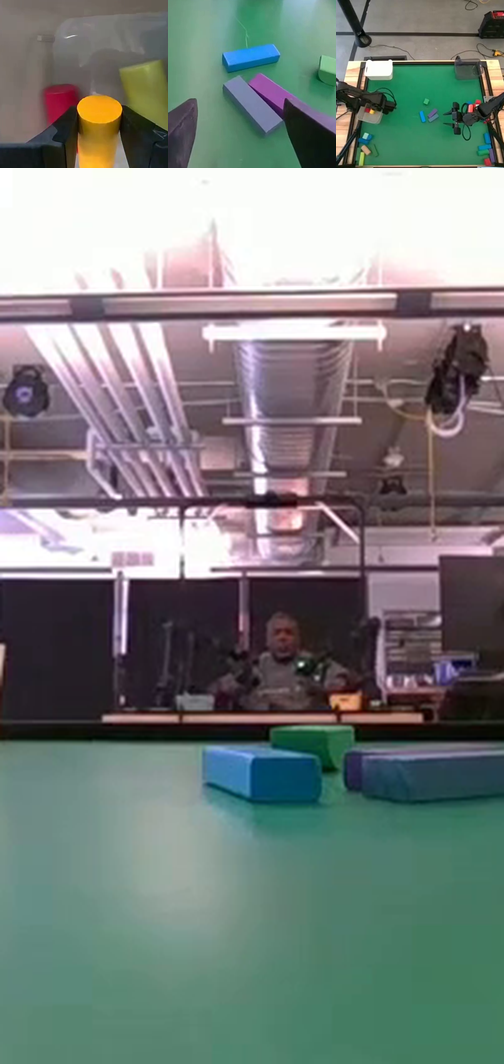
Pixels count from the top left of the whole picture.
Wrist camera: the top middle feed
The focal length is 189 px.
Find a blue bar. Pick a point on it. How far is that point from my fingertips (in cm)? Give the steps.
Where the fingertips would meet: at (246, 108), depth ≈ 10.9 cm
Blue bar: at (252, 57), depth ≈ 24.9 cm
Ahead = object depth - fingertip depth = 24.9 - 10.9 = 14.0 cm
Right of the fingertips ≈ 2.1 cm
Down from the fingertips ≈ -4.4 cm
Total distance = sqrt(ahead^2 + right^2 + down^2) = sqrt(14.0^2 + 2.1^2 + (-4.4)^2) = 14.8 cm
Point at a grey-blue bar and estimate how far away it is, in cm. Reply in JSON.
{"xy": [252, 104], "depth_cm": 20.2}
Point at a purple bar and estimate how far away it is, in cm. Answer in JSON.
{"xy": [273, 93], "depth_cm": 21.2}
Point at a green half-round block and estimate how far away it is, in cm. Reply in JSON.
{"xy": [335, 69], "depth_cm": 23.3}
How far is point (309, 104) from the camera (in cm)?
22.4
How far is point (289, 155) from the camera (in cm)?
18.3
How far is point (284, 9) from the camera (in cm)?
36.5
